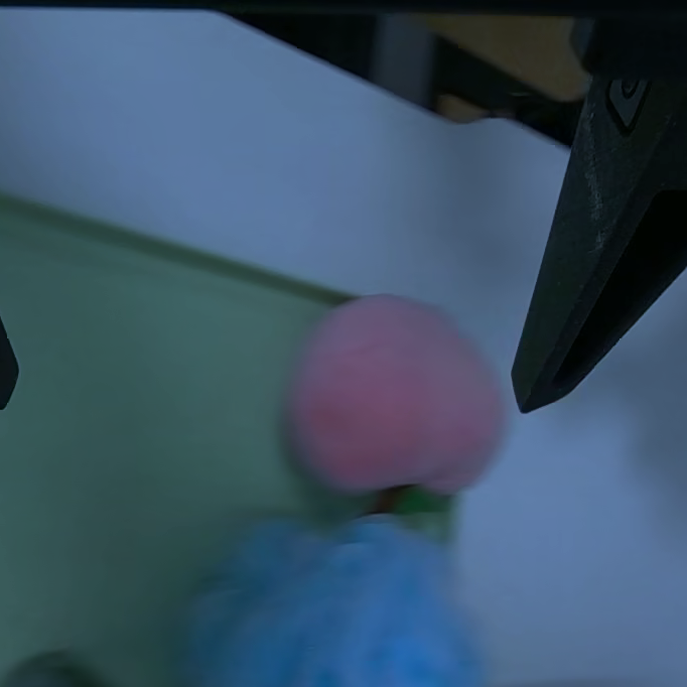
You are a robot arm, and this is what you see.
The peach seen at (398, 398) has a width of 10.5 cm.
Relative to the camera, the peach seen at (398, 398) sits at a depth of 30.4 cm.
